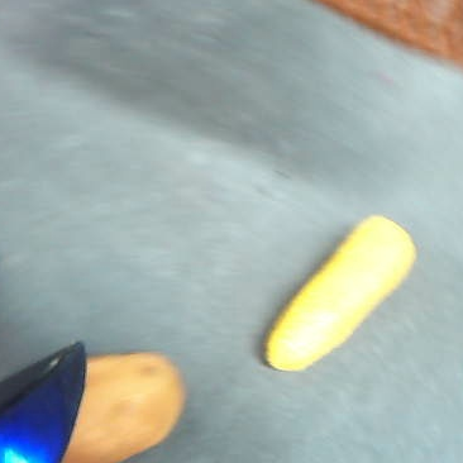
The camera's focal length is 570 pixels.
Putting the brown potato and the yellow corn cob in a lunchbox without changing their sideways order in the image, on which side does the brown potato end up: right or left?
left
If the wrist camera were rolled a full turn about its viewing axis before the shot, which side of the brown potato would the yellow corn cob appear on, left or right?
right
